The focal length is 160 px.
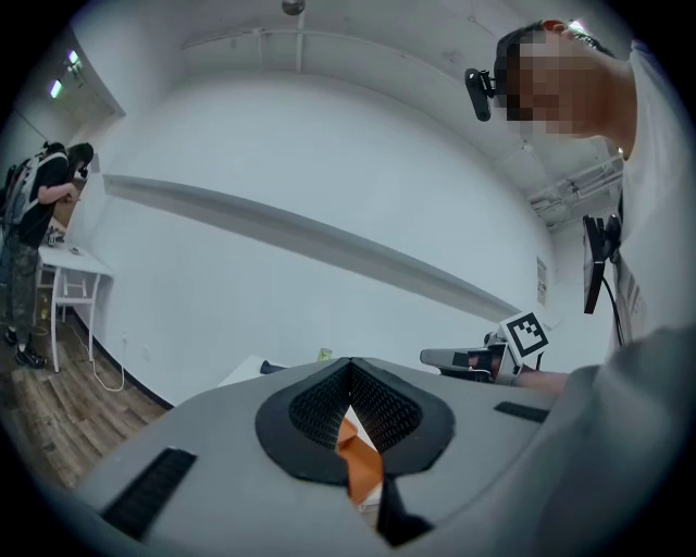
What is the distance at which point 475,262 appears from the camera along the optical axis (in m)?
1.00

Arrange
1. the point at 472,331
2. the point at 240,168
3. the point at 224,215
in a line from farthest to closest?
the point at 472,331 → the point at 224,215 → the point at 240,168

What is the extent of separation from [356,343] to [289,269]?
23.10 inches

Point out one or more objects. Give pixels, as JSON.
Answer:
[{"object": "orange box", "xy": [357, 457]}]

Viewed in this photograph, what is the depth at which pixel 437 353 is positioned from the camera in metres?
0.22

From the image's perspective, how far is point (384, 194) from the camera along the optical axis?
898 mm

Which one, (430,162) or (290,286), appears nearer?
(290,286)

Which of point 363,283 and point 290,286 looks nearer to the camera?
point 290,286

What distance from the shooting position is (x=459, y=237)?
98.9cm

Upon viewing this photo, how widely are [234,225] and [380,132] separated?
1.21 m

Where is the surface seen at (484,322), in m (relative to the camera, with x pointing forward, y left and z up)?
(1.196, -1.214, -0.402)

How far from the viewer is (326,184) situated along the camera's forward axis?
832 mm

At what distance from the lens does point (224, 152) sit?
0.73 meters

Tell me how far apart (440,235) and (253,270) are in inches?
45.63

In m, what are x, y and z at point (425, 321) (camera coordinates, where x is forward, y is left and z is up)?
(1.058, -0.535, -0.305)

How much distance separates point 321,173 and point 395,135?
2.379ft

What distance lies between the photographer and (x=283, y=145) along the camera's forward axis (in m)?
0.81

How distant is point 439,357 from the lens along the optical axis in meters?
0.22
